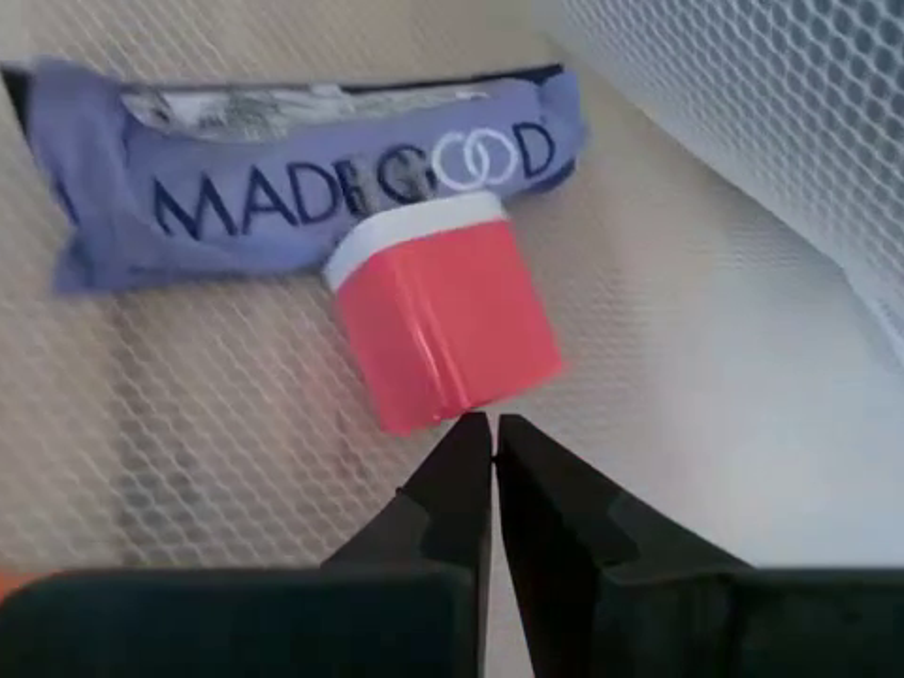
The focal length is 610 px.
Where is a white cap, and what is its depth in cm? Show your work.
Pixel: (415, 221)
Endpoints: (327, 264), (492, 194)
Span in pixels = √((492 − 327)² + (264 − 194)²) = 179 px
Physical span ≈ 3.5 cm
Depth = focal length × physical span ÷ span in pixels = 610 × 3.5 ÷ 179 = 11.9 cm
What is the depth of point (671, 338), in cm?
17.5
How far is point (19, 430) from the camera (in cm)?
10.1
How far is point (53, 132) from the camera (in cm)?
10.1
